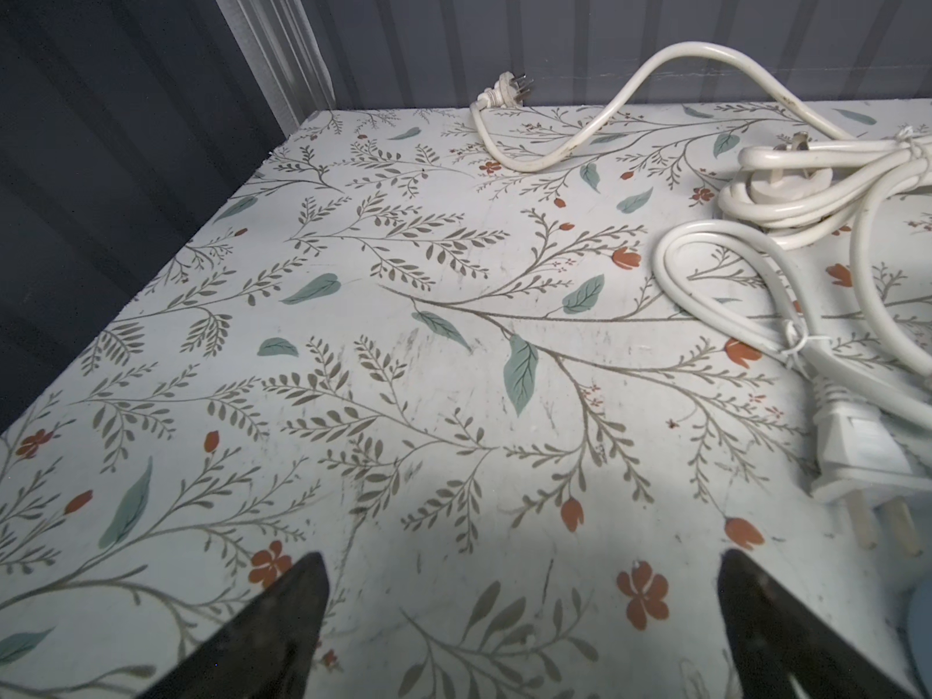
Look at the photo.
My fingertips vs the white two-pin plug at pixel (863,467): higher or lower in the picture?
Lower.
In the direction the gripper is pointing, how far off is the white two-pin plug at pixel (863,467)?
~3.2 cm.
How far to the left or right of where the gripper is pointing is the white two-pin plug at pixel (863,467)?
Right: 10.8 cm.
